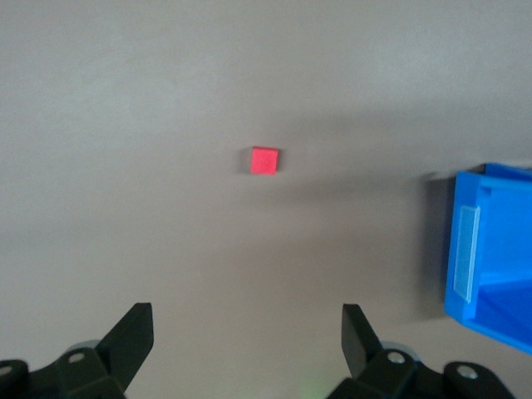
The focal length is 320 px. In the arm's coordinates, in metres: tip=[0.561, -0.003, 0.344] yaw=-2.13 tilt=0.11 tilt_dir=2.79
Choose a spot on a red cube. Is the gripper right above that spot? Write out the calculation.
Red cube: pixel (263, 157)
Spot straight below the gripper: (256, 200)
Gap right in the picture ≈ 0.012 m
Gap up in the picture ≈ 0.068 m
Picture right, in the arm's axes = (cos(yaw), sin(yaw)) = (cos(-2.13), sin(-2.13)) = (-0.531, -0.848)
Picture up, in the arm's axes = (-sin(yaw), cos(yaw)) = (0.848, -0.531)
Move = gap right × picture right + gap up × picture up = 0.012 × (-0.531, -0.848) + 0.068 × (0.848, -0.531) = (0.051, -0.046) m
New position = tip + move = (0.561, -0.003) + (0.051, -0.046) = (0.612, -0.049) m
Length of the move = √(0.051² + (-0.046)²) = 0.069 m
Lined up (within 0.02 m)? 0.069 ≥ 0.02, so no
